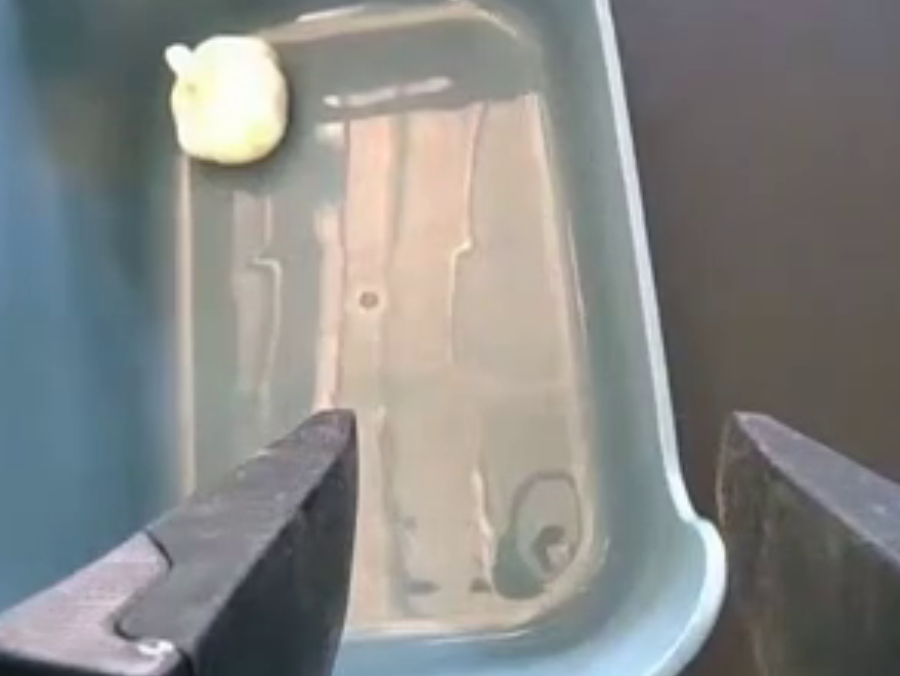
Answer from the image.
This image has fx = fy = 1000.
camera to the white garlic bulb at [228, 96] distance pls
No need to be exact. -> 26 centimeters
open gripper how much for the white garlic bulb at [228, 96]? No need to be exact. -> 3 centimeters
